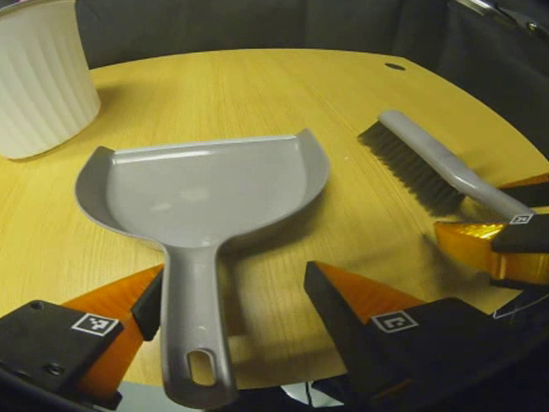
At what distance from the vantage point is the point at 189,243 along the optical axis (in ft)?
0.566

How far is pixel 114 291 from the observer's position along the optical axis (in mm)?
100

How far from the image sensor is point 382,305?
0.325 ft

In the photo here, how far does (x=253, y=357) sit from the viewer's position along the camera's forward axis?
0.447 ft

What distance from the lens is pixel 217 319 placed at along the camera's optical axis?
106 mm

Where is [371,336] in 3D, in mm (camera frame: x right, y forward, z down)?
(35, 77, 52)

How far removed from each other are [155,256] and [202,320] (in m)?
0.082

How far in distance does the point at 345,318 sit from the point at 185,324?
2.80 inches

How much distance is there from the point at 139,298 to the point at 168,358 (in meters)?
0.034

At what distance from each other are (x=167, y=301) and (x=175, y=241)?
7.2cm

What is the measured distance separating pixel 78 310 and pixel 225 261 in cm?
11.0

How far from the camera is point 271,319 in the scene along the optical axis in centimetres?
15.3

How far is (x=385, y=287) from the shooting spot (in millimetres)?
115

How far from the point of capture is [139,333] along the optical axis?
9.2 centimetres

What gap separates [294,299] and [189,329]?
78mm

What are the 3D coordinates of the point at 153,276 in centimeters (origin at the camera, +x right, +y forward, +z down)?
(-6.1, 12.1, 4.3)

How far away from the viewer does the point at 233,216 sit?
19.0 cm

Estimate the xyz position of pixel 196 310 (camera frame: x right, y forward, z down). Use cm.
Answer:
(-3.5, 11.2, 5.8)
